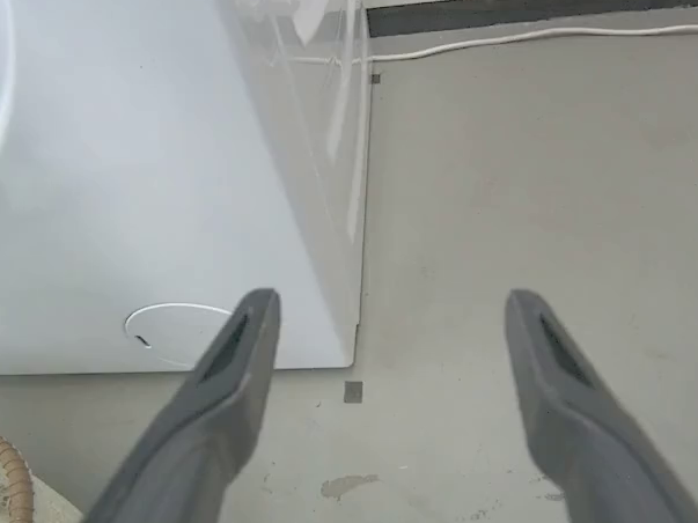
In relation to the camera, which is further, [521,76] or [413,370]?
[521,76]

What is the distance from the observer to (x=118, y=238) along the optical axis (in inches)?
13.68

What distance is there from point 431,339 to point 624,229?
22.8cm

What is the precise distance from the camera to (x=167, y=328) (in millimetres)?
438

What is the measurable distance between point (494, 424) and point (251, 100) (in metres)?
0.339

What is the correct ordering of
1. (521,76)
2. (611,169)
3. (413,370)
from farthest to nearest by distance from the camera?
(521,76) → (611,169) → (413,370)

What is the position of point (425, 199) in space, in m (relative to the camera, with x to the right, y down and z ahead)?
(0.084, -0.068, 0.620)

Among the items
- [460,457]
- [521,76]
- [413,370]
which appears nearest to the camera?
[460,457]

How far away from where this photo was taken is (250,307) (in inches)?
4.05

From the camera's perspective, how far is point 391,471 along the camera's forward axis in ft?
1.507

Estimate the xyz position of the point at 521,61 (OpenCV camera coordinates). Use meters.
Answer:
(0.221, -0.257, 0.720)

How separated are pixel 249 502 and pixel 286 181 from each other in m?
0.294

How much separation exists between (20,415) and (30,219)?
11.32 inches

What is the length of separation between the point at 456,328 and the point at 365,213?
0.171 m

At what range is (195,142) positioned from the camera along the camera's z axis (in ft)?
0.917

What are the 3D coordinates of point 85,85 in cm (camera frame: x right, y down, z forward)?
(-11.7, -7.8, 25.6)

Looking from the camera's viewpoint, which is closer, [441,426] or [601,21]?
[441,426]

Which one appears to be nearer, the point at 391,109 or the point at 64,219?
the point at 64,219

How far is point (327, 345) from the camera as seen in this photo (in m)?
0.451

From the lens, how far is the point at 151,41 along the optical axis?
236 mm

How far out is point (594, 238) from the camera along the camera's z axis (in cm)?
55.5

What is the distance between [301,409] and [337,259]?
154 mm

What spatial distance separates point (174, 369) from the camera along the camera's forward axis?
0.505 metres
